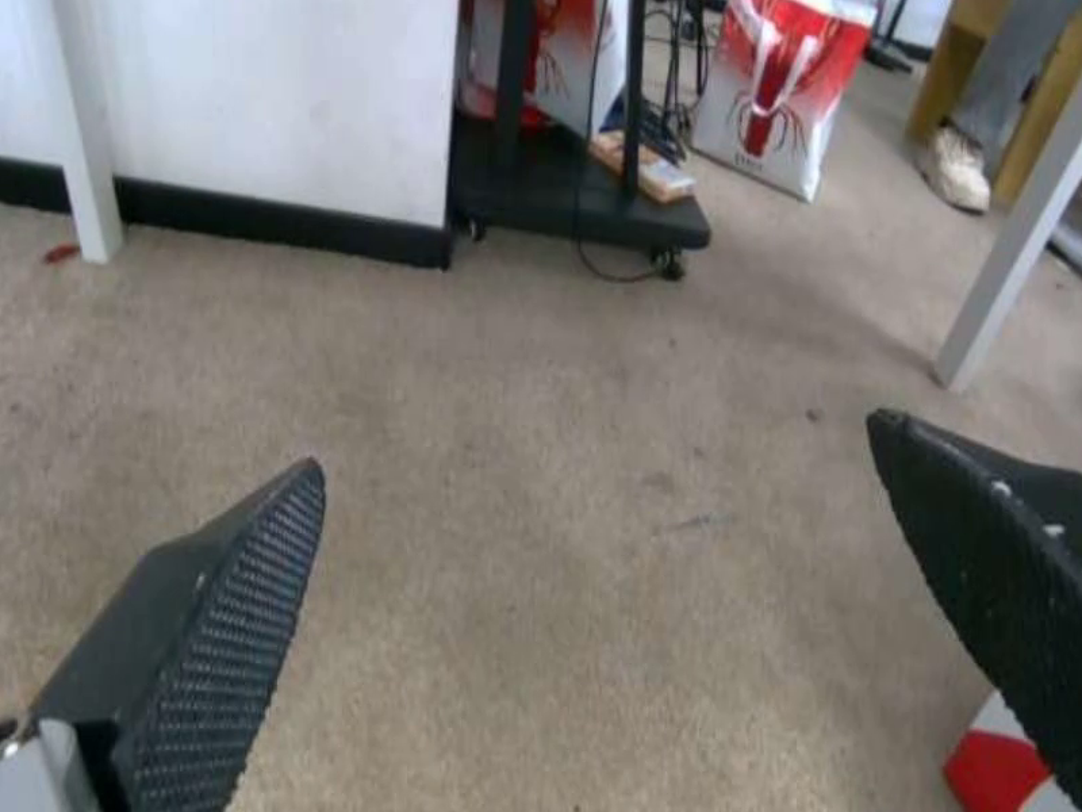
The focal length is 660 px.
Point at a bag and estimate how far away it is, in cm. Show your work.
Pixel: (791, 42)
Edges: (713, 58), (839, 100)
Span in the image = sqrt((839 - 713)^2 + (100 - 58)^2) = 133 px
Actual span ≈ 26.9 cm
Distance from the camera = focal length * actual span / span in the image = 660 * 26.9 / 133 = 133.5 cm
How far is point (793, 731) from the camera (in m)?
0.564
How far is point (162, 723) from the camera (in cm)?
7.5
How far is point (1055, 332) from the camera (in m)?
1.253
